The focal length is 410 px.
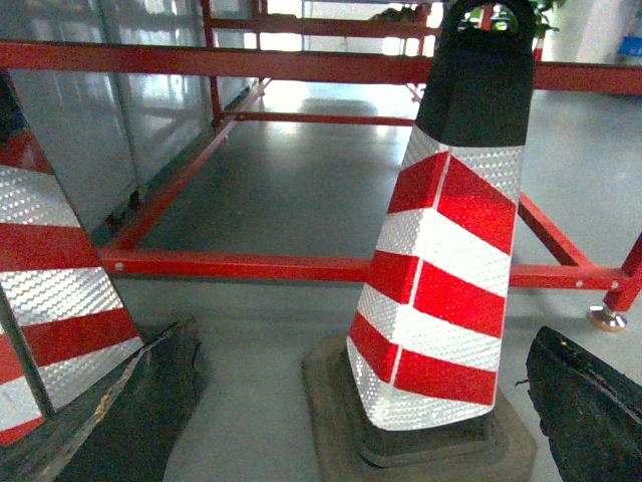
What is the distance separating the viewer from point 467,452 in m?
0.641

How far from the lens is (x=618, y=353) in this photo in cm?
87.9

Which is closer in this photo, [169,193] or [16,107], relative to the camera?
[16,107]

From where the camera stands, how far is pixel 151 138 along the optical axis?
137.4 centimetres

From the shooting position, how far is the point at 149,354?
0.081m

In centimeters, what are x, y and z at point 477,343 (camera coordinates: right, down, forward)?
(20.5, 13.0, 55.9)

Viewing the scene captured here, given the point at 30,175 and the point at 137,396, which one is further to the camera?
the point at 30,175

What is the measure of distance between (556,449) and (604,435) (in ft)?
0.066

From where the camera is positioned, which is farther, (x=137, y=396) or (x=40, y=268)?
(x=40, y=268)

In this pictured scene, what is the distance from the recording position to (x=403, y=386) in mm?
566

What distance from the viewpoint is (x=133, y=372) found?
2.98 inches

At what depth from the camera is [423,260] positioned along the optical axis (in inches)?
19.24

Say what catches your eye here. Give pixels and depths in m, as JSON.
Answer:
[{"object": "red-and-white striped cone", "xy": [442, 271], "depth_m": 0.497}]

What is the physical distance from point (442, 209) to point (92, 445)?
0.438 meters

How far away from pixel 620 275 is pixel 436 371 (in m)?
0.597

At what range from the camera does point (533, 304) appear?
1.015m

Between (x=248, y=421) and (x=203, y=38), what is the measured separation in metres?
1.802

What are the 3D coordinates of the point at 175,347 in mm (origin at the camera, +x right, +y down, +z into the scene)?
(-35, 22, 92)
